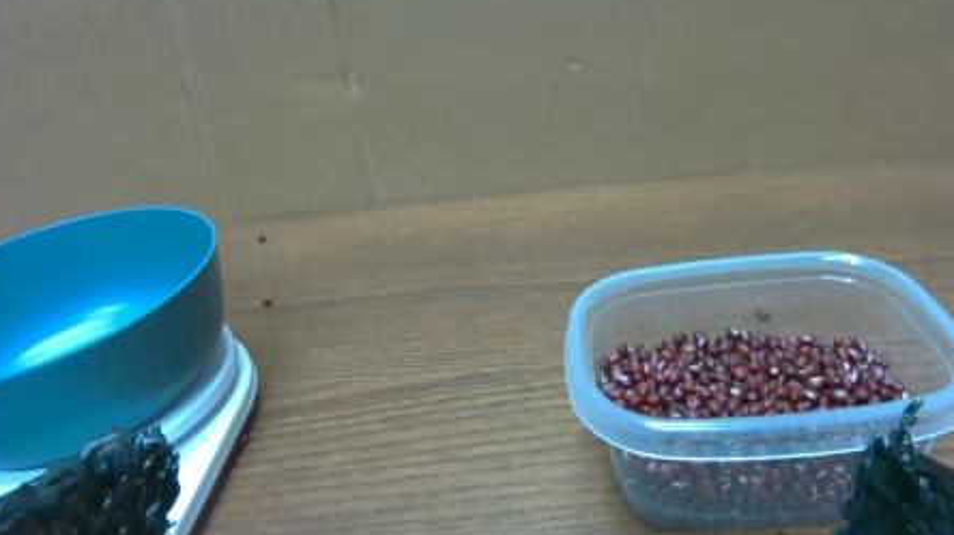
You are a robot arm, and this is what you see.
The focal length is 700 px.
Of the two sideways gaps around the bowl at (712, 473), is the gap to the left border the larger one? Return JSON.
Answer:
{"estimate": "yes"}
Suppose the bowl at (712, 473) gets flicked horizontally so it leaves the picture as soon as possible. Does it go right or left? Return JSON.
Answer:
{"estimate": "right"}
